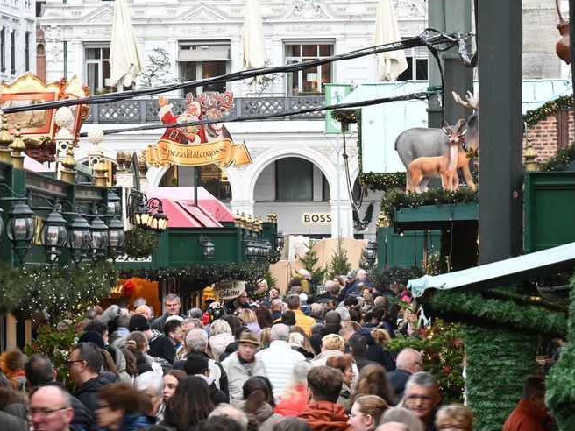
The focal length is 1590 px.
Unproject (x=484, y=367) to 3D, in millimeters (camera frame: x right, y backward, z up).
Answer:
(1416, -11524, -1095)

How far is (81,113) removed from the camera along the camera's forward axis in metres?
26.9

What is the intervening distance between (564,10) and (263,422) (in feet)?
41.4

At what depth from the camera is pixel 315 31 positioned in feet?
211

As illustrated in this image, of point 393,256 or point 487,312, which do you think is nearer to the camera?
point 487,312

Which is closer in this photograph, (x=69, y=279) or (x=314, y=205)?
(x=69, y=279)

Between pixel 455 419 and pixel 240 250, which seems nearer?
pixel 455 419

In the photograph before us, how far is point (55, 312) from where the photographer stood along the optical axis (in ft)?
56.9

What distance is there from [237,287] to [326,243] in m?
17.8

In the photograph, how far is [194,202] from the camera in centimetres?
4070

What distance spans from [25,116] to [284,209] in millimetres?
42164

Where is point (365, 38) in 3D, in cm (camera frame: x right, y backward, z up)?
(317, -6455, 713)

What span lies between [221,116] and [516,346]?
26872mm

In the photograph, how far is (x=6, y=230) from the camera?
15.9 m

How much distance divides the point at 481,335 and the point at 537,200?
2.23 meters

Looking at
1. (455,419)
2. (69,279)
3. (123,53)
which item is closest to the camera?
(455,419)

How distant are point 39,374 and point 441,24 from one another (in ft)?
45.4

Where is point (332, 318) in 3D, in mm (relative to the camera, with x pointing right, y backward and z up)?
(581, -20571, -1328)

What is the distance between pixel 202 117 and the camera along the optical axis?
36780 millimetres

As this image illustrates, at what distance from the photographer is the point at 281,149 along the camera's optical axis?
207 ft

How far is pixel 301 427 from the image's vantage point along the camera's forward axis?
8.95 metres

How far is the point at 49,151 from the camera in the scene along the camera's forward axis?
27246mm

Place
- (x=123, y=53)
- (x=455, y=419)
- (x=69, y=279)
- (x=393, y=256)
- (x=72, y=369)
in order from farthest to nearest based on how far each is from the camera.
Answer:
(x=123, y=53) > (x=393, y=256) > (x=69, y=279) > (x=72, y=369) > (x=455, y=419)
